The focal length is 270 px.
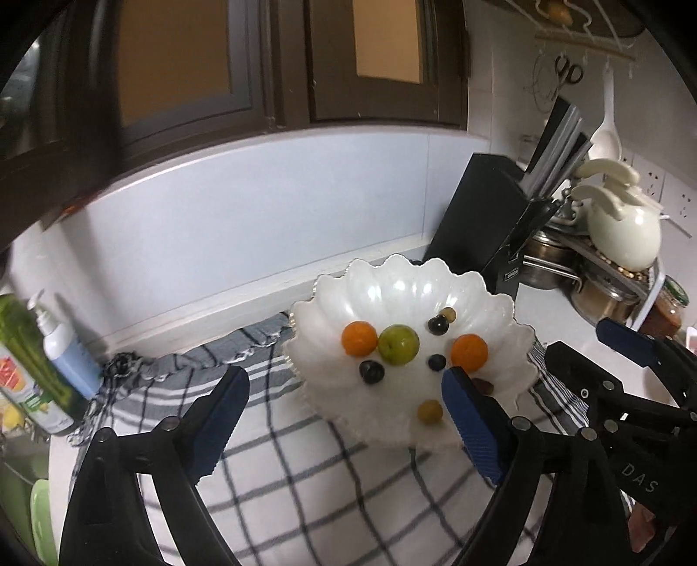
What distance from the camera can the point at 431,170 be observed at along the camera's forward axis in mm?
409

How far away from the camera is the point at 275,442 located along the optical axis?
0.244 metres

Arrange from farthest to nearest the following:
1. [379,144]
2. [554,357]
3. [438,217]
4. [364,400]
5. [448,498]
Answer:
[438,217] > [379,144] > [364,400] > [448,498] > [554,357]

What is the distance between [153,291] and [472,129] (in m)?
0.667

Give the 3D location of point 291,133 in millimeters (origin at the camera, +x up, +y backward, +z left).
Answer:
(224, -313, 75)

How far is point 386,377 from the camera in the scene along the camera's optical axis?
29.8 cm

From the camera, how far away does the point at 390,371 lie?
1.000 ft

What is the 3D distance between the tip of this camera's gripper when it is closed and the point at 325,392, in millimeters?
137

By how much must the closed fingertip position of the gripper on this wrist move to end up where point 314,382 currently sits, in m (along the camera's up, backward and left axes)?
(-0.051, -0.126, 0.030)

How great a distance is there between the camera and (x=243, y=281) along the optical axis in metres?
0.364

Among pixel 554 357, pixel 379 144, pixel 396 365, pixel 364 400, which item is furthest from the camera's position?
pixel 379 144

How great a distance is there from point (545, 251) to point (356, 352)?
378 millimetres

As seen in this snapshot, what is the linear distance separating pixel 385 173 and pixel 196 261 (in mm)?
300

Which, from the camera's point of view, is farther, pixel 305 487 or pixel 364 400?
pixel 364 400

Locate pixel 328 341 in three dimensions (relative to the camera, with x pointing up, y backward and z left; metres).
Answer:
(-0.057, -0.328, 0.021)

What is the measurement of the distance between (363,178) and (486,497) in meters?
0.425

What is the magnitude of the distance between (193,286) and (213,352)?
95 mm

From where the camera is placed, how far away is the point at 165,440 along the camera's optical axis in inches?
2.25

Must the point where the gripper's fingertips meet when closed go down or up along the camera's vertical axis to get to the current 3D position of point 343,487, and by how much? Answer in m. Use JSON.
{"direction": "down", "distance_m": 0.145}

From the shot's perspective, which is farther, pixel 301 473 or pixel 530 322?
pixel 530 322

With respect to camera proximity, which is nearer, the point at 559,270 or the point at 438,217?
the point at 559,270

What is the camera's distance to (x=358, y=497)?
19.6 cm

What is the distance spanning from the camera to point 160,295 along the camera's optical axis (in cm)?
30.6

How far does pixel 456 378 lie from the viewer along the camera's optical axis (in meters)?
0.099

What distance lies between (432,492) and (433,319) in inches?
8.49

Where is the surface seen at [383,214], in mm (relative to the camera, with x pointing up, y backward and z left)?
(131, -416, -61)

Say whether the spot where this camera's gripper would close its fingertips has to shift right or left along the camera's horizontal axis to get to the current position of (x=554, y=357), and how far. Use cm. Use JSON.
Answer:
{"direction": "right", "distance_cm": 11.1}
